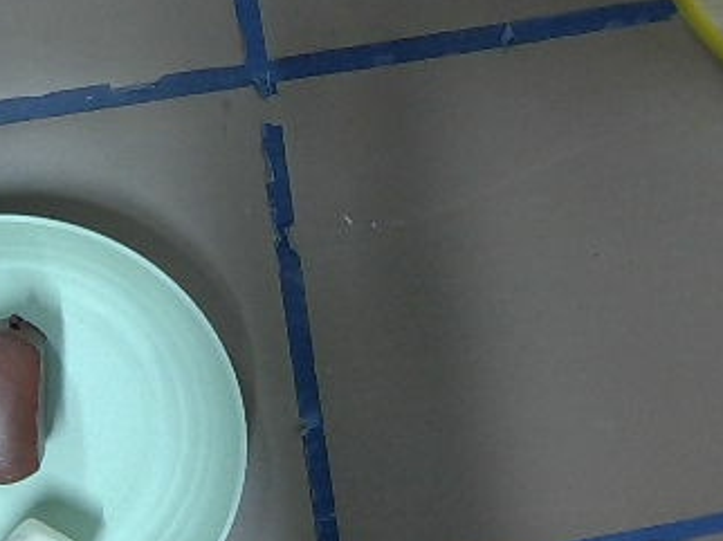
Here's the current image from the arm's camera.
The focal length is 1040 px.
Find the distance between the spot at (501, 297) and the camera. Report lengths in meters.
about 0.475 m
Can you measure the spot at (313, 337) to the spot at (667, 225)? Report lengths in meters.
about 0.165 m
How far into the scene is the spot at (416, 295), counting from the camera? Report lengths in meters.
about 0.468 m
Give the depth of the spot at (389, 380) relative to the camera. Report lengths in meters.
about 0.475 m
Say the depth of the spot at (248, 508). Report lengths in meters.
about 0.476 m
